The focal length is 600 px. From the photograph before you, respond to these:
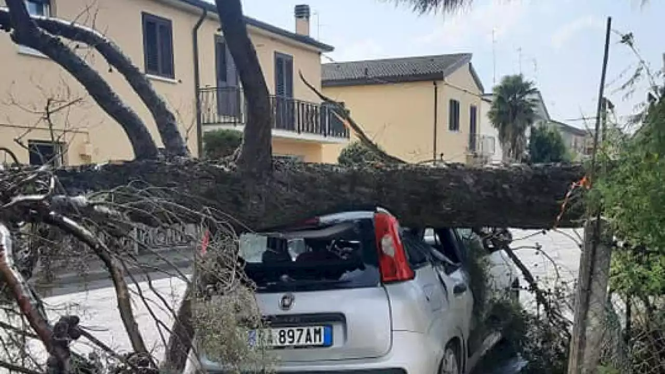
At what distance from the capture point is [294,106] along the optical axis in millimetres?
20031

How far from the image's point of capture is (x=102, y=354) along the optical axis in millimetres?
1742

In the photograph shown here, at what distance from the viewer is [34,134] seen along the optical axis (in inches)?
417

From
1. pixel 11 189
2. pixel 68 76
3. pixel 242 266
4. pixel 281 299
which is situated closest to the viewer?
pixel 11 189

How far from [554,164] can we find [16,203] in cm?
377

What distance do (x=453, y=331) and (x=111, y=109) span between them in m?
3.63

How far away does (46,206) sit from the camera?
6.67 ft

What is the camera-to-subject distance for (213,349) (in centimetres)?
238

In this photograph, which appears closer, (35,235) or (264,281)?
(35,235)

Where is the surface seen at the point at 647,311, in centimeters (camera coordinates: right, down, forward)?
(181, 72, 342)

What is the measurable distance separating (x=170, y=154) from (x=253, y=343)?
322 cm

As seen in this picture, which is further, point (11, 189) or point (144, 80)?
point (144, 80)

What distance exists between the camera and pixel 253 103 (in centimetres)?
469

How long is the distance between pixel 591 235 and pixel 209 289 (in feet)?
6.86

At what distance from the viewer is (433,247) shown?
503 centimetres

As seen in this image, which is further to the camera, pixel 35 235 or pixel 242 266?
pixel 242 266

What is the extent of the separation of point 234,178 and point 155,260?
7.25ft

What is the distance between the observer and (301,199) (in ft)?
15.0

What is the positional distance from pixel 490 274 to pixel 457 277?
0.86 m

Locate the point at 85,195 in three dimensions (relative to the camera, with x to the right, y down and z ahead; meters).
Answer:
(-1.01, 0.04, 2.44)

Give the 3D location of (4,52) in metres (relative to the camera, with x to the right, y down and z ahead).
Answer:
(-6.35, -2.60, 11.57)

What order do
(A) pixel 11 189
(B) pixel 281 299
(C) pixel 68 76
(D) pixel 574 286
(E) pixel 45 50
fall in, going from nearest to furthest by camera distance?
1. (A) pixel 11 189
2. (B) pixel 281 299
3. (D) pixel 574 286
4. (E) pixel 45 50
5. (C) pixel 68 76

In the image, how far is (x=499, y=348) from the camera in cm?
581
